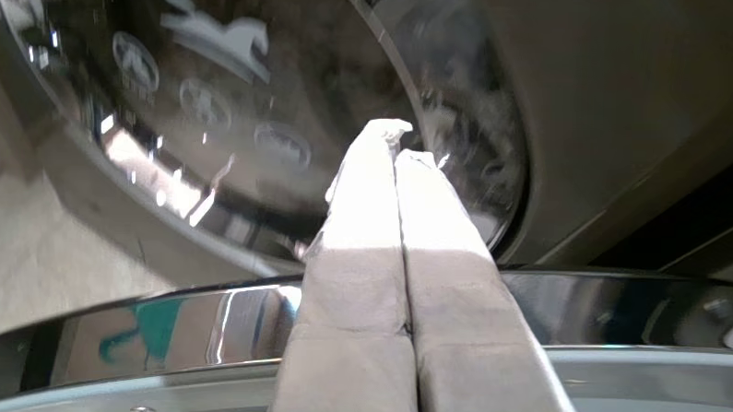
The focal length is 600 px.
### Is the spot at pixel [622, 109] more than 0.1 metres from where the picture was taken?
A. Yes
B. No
A

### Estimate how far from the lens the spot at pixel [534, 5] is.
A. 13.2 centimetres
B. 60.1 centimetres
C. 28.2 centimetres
C

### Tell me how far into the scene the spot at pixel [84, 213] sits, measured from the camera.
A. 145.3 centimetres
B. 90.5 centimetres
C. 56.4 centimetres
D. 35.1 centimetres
B

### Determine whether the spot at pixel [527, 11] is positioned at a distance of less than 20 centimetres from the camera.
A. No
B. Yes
A

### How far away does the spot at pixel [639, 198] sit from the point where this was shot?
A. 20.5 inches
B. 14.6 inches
B

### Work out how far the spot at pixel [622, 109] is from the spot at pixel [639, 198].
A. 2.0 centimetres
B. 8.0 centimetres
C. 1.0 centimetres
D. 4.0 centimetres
B

